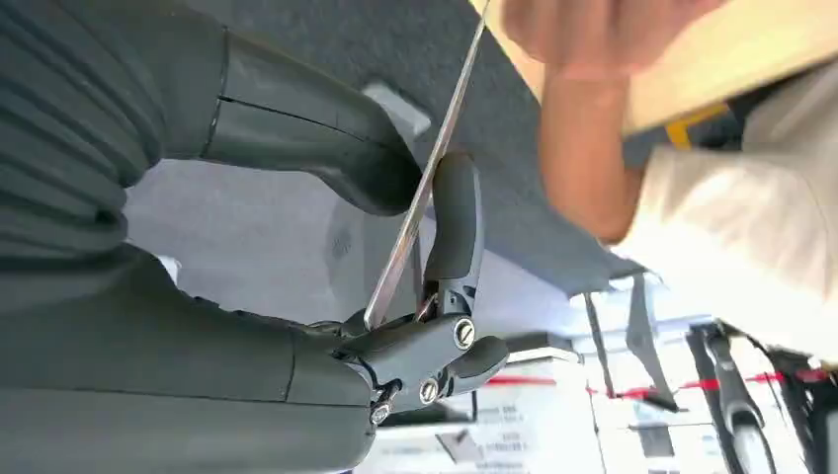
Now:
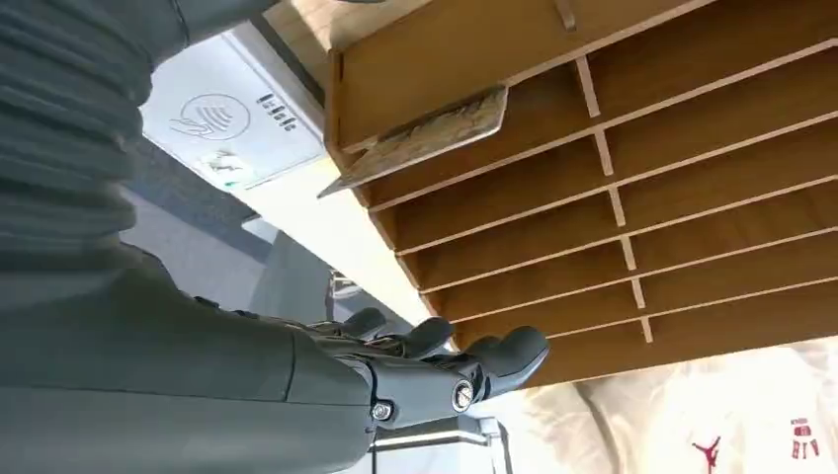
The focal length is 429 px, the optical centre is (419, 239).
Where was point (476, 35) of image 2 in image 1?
out of view
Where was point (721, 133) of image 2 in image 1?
out of view
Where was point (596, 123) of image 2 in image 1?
out of view
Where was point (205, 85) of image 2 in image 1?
out of view
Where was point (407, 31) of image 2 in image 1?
out of view
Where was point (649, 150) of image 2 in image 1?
out of view
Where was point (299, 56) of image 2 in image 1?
out of view
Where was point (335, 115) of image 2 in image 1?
out of view
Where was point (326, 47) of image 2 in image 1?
out of view
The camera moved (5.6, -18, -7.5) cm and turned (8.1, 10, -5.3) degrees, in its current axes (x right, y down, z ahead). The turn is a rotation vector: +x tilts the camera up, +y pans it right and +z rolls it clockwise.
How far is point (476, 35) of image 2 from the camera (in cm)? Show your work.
Match in image 1: out of view, so can't triangulate
Estimated depth ≈ 16.6 cm
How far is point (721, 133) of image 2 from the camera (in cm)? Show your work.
Match in image 1: out of view, so can't triangulate
Estimated depth ≈ 15.8 cm
